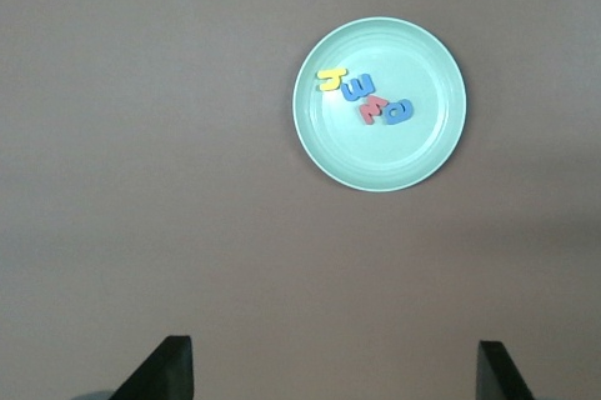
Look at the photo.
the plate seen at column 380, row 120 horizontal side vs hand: right
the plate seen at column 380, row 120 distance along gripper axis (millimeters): 428
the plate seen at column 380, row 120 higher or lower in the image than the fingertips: higher
